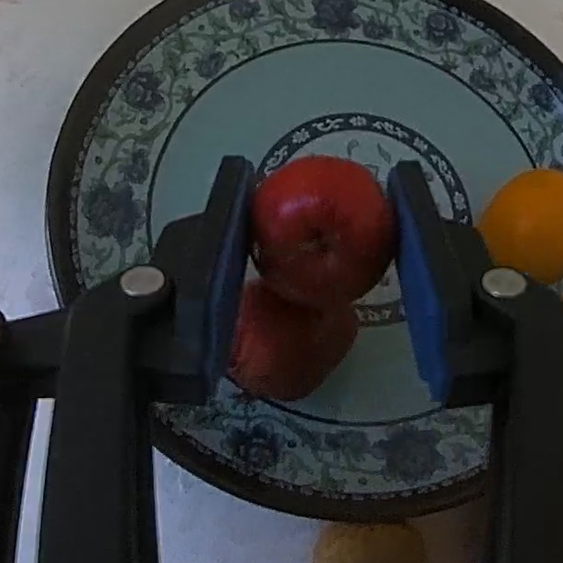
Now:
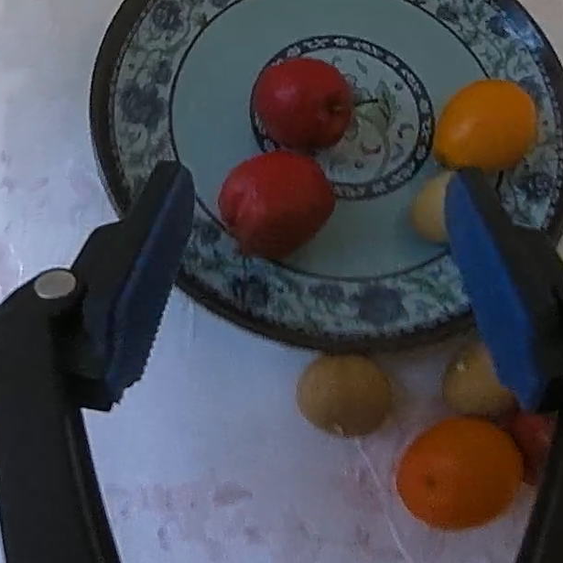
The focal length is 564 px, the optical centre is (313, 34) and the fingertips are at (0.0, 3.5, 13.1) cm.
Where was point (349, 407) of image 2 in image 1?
out of view
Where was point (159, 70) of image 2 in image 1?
[134, 164]
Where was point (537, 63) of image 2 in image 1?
out of view
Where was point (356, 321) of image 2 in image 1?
[384, 477]
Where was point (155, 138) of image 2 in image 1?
[130, 255]
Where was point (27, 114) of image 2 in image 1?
out of view
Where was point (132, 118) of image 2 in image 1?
[100, 229]
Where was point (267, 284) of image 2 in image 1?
[275, 437]
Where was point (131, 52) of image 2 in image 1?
[97, 142]
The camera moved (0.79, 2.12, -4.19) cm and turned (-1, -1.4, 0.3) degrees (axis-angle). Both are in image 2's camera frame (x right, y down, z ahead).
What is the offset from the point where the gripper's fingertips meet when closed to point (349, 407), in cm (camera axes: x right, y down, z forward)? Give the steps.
Same point in image 1: out of view, so can't triangulate
Estimated depth ~ 12.6 cm
Right of the camera ~ 1.0 cm
Down from the camera ~ 9.9 cm
Offset = (right, down, depth) - fingertips = (1.0, 9.9, 12.6) - (0.0, 3.5, 13.1) = (1.0, 6.4, -0.5) cm
Would the fingertips close on that exact spot? no
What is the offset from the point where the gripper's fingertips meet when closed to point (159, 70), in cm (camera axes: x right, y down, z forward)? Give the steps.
Same point in image 1: (134, 164)
Lens distortion: large, but it has little effect on this depth
Corrected for the turn = (134, 164) rotated by (1, 1.4, -0.3) degrees = (150, 154)
Disparity in y = 154 - 70 = 84 px
Pixels from centre = 154 - 34 = 120 px
Depth = (focal length * move down - pixels from centre * move ahead) / disparity = (564 * 2.12 - 120 * (-4.19)) / 84 = (1195.68 - (-502.8)) / 84 = 1698.48 / 84 = 20.2 cm
Right of the camera ~ -5.7 cm
Down from the camera ~ 1.4 cm
Offset = (right, down, depth) - fingertips = (-5.7, 1.4, 20.2) - (0.0, 3.5, 13.1) = (-5.7, -2.1, 7.1) cm
Would the fingertips close on that exact spot? no
